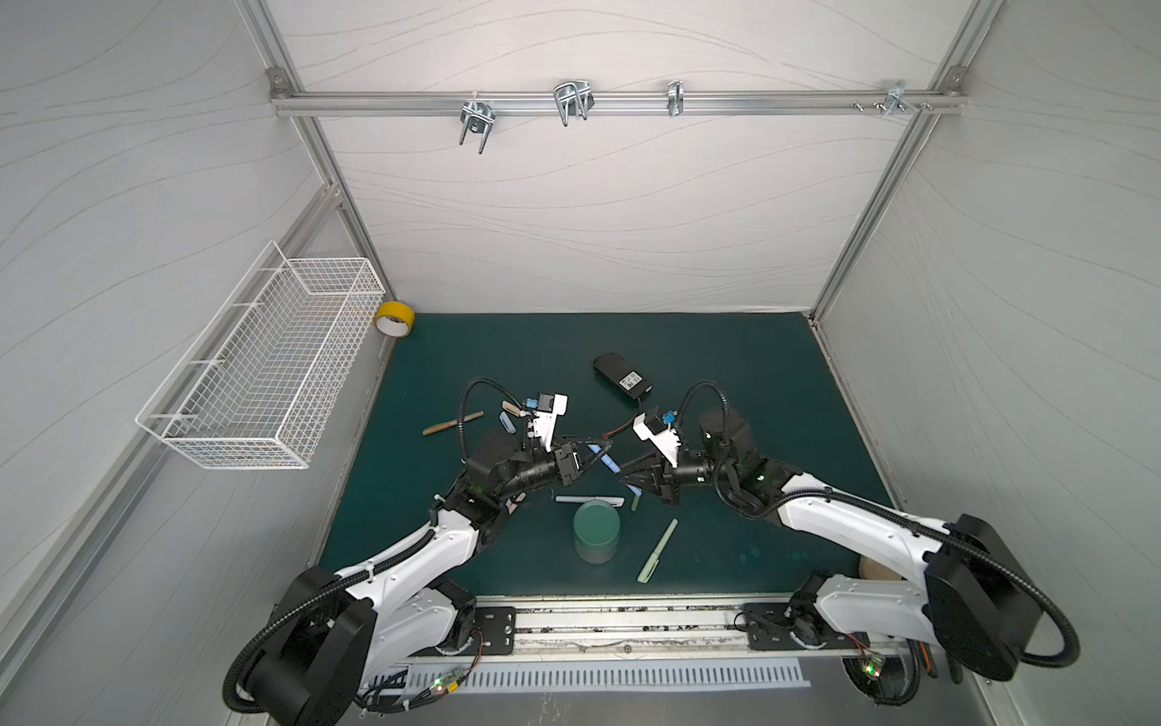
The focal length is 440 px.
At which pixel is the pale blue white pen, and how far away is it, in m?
(617, 501), 0.891 m
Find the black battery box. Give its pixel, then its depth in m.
(611, 367), 1.104 m
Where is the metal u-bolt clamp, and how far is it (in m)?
(482, 117), 0.814 m
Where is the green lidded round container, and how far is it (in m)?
(597, 524), 0.765 m
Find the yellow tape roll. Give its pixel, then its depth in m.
(391, 320), 1.229 m
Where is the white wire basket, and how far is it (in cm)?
(258, 383), 69.6 cm
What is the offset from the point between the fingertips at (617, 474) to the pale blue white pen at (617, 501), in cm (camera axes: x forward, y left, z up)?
14.0, -0.9, -9.2
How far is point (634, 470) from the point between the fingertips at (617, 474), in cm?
4.2
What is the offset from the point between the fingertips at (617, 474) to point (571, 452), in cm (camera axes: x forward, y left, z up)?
-5.8, 7.5, 5.1
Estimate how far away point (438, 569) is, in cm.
54.9
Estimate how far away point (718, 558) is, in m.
0.828
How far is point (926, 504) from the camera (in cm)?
89.5
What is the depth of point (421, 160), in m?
0.929
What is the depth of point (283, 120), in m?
0.815
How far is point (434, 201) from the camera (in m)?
0.998
